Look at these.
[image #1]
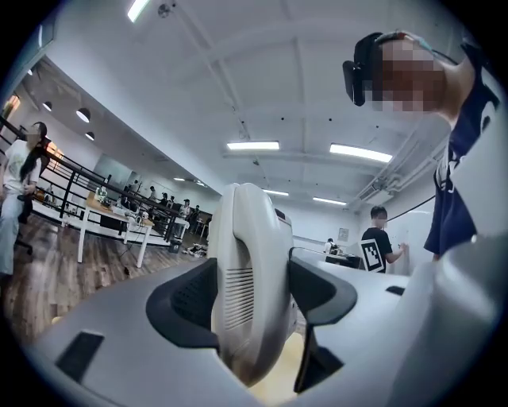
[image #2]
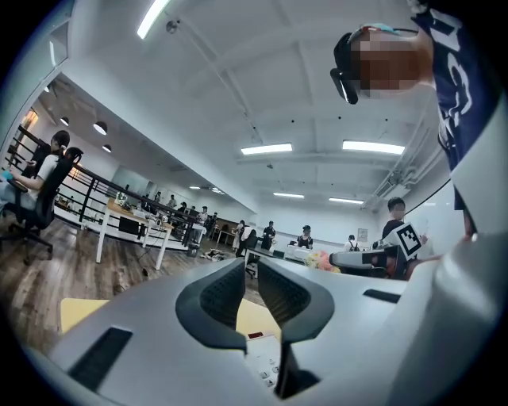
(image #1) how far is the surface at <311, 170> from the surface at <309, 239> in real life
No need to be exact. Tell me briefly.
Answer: About 3.3 metres.
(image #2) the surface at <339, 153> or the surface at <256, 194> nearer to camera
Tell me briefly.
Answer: The surface at <339, 153> is closest.
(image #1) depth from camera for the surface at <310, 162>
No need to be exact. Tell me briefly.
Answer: 3.4 metres from the camera.
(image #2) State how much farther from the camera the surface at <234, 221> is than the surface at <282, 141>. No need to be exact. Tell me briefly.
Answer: That's about 3.1 metres.
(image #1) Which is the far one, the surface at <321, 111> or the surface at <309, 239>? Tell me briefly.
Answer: the surface at <309, 239>
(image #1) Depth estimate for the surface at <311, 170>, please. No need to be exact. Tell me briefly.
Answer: Roughly 4.0 metres from the viewpoint.
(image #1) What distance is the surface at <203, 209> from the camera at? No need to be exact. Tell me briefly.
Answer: Around 6.3 metres.
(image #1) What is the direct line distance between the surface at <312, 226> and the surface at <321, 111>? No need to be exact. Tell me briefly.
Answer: Roughly 4.8 metres.
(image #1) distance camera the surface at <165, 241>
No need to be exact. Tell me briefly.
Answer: About 3.0 metres.
